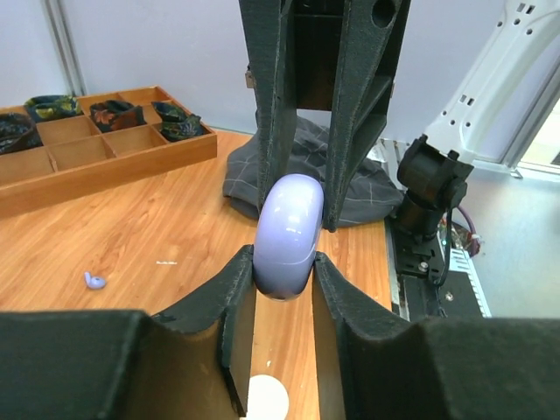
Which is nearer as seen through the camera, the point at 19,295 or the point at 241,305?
the point at 241,305

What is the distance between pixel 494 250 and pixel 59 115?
769mm

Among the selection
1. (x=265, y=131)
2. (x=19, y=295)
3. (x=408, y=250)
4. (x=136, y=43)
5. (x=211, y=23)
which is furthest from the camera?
(x=136, y=43)

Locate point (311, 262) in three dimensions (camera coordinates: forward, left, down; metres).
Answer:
(0.120, -0.009, 0.017)

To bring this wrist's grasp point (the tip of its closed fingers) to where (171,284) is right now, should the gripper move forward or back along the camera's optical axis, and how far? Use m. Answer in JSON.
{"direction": "forward", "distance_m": 0.270}

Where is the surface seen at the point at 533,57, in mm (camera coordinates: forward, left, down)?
(380, -279, -175)

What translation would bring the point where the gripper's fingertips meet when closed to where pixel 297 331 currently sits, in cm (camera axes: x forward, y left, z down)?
(24.1, -1.4, 11.6)

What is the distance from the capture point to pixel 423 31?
0.645 metres

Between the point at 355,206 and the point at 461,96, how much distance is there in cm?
21.1

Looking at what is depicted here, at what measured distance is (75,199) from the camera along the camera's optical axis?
0.518 meters

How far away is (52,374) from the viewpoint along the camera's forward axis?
0.100 ft

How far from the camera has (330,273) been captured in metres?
0.111

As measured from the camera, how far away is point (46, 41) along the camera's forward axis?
2.371 feet

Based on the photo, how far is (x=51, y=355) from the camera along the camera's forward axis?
31 mm

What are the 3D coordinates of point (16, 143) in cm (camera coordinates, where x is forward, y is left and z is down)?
(50.2, 40.0, -10.4)

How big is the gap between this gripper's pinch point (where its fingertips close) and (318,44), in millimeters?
100

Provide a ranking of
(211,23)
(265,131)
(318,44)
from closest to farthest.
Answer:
(265,131), (318,44), (211,23)

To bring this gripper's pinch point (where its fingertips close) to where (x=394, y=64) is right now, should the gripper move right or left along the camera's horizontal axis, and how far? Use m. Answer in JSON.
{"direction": "right", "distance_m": 0.051}

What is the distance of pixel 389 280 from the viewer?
0.466 meters

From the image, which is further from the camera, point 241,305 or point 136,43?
point 136,43

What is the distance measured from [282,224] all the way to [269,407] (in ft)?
0.862

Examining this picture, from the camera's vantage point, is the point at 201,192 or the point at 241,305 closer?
the point at 241,305

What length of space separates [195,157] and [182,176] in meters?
0.048

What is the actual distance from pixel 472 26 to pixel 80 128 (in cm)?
74.6

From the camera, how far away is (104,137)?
0.573 m

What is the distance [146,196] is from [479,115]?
0.483m

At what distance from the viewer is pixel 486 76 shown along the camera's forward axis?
0.398 meters
